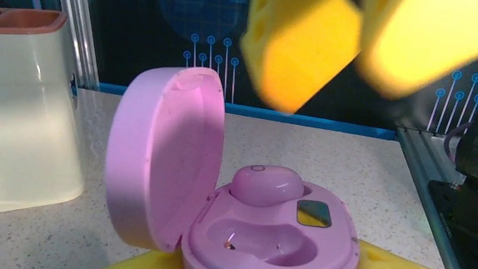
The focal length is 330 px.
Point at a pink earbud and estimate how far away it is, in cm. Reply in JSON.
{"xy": [258, 185], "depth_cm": 8.6}
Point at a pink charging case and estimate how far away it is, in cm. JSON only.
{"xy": [267, 241], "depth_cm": 7.4}
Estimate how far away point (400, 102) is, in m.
0.669
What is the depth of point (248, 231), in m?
0.075
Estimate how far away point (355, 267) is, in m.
0.063
